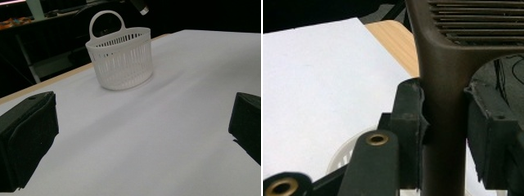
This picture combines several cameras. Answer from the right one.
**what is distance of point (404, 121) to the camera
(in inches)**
2.9 inches

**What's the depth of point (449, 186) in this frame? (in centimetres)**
9.7 centimetres

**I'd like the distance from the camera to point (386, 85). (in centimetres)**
39.6 centimetres

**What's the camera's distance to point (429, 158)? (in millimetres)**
96 millimetres

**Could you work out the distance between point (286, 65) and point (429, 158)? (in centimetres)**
35.9 centimetres

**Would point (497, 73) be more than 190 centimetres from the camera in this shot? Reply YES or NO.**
NO

